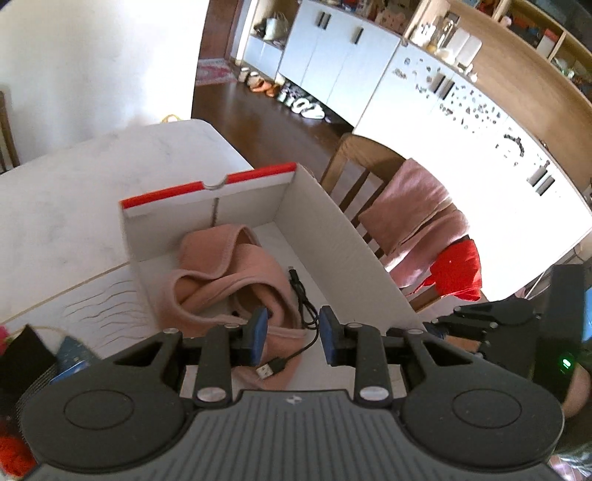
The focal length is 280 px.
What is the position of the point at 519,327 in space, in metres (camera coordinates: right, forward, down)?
(0.183, 0.162, 0.067)

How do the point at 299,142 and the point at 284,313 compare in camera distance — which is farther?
the point at 299,142

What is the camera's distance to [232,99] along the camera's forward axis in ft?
6.706

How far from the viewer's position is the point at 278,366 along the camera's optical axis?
256 millimetres

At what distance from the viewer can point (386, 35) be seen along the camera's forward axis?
136.3cm

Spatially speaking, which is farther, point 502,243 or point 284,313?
point 502,243

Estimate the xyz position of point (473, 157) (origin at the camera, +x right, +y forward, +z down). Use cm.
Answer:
(106.9, 133.6, -52.3)

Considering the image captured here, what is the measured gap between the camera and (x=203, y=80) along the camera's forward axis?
6.920ft

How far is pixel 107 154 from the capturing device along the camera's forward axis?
38.1 centimetres

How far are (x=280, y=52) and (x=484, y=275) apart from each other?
2.468 meters

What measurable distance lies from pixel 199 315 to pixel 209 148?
31.1 cm

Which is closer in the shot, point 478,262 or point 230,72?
point 478,262

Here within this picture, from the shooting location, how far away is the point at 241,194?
1.001 feet

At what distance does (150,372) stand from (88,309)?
272 mm

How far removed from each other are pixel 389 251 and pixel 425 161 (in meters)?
1.256

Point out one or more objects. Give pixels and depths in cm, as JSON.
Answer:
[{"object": "pale table", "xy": [74, 207], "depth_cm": 30.9}]

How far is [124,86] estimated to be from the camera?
2.776 ft

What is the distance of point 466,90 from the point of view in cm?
118.7
